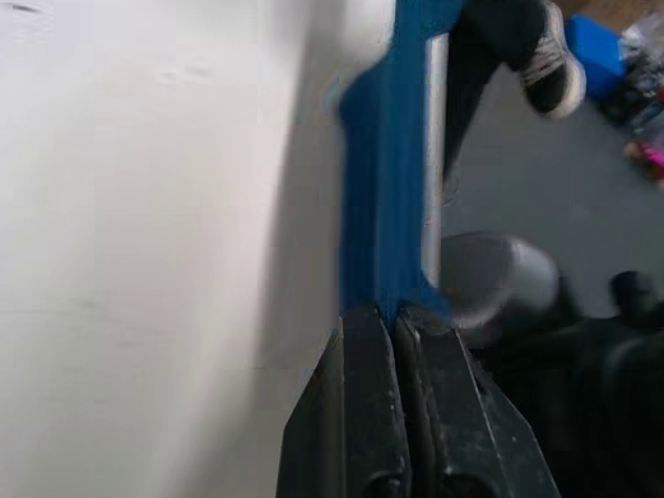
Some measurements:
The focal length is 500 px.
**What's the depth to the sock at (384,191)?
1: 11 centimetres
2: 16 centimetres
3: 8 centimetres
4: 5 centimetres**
1: 11 centimetres

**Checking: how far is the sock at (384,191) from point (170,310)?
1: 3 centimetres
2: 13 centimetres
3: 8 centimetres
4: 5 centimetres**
3: 8 centimetres

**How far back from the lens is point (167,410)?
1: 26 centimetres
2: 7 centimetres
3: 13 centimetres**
3: 13 centimetres

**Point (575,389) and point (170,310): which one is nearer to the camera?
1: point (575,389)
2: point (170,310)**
2: point (170,310)

